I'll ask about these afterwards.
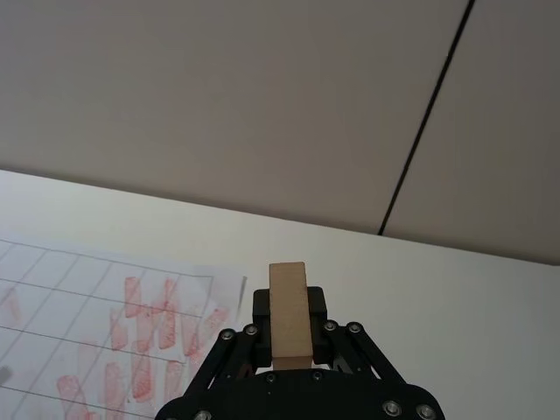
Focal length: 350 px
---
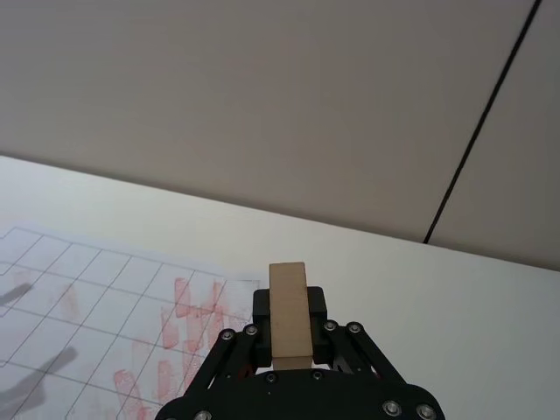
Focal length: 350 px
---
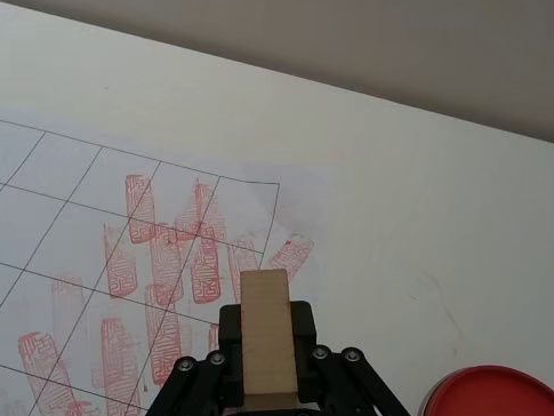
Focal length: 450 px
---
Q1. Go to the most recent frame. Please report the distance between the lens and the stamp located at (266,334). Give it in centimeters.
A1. Close to 15.2 cm.

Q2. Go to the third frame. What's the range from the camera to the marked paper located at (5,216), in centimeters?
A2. Looks like 20.7 cm.

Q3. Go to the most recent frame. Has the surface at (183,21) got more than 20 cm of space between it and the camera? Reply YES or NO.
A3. YES

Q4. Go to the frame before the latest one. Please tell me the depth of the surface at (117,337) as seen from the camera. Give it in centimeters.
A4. I'd estimate 28.0 cm.

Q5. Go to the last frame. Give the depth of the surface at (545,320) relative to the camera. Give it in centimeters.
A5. Looks like 21.7 cm.

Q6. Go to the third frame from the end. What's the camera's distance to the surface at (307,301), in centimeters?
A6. Its depth is about 15.3 cm.

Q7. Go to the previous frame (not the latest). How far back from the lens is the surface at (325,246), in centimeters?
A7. 36.8 cm or so.

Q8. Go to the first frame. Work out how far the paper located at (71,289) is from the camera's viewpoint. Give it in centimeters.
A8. 30.0 cm, roughly.

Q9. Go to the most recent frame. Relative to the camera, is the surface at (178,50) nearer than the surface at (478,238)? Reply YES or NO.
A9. NO

